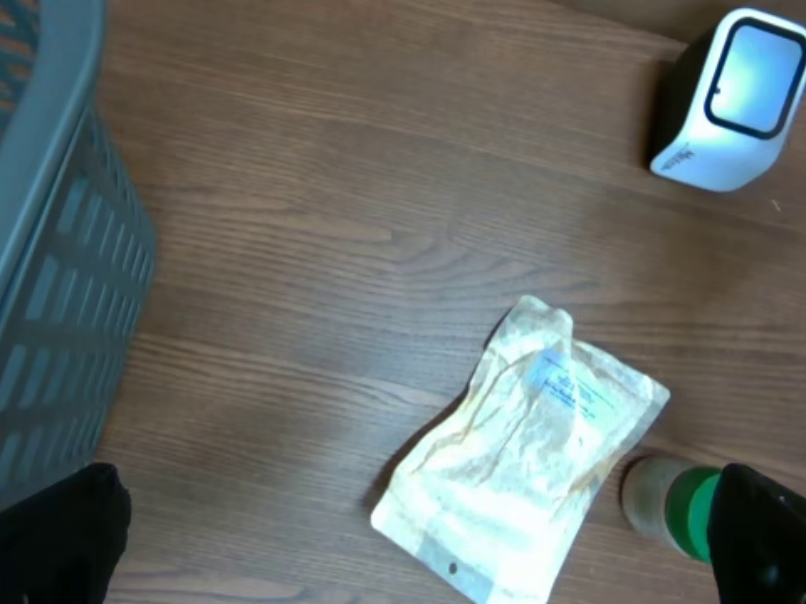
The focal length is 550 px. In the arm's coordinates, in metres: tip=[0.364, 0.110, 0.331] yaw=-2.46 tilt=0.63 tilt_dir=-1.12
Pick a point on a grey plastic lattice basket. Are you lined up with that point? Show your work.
Grey plastic lattice basket: at (5, 240)
Where the gripper would land if it went straight down: (320, 414)
Offset right in the image ≈ -0.105 m
Offset up in the image ≈ 0.062 m
Image right, in the arm's axes = (cos(yaw), sin(yaw)) = (cos(-2.46), sin(-2.46)) = (-0.777, -0.630)
Image up, in the arm's axes = (-sin(yaw), cos(yaw)) = (0.630, -0.777)
Move = offset right × image right + offset up × image up = -0.105 × (-0.777, -0.630) + 0.062 × (0.630, -0.777) = (0.121, 0.018) m
Target = tip + move = (0.364, 0.110) + (0.121, 0.018) = (0.485, 0.128) m
Distance to move = √(0.121² + 0.018²) = 0.122 m
Lined up (within 0.02 m)? 0.122 ≥ 0.02, so no
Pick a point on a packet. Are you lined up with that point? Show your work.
Packet: at (494, 487)
Where the gripper would land if it went straight down: (320, 414)
Offset right in the image ≈ 0.131 m
Offset up in the image ≈ -0.054 m
Image right, in the arm's axes = (cos(yaw), sin(yaw)) = (cos(-2.46), sin(-2.46)) = (-0.777, -0.630)
Image up, in the arm's axes = (-sin(yaw), cos(yaw)) = (0.630, -0.777)
Move = offset right × image right + offset up × image up = 0.131 × (-0.777, -0.630) + (-0.054) × (0.630, -0.777) = (-0.136, -0.041) m
Target = tip + move = (0.364, 0.110) + (-0.136, -0.041) = (0.228, 0.069) m
Distance to move = √((-0.136)² + (-0.041)²) = 0.142 m
Lined up (within 0.02 m)? 0.142 ≥ 0.02, so no
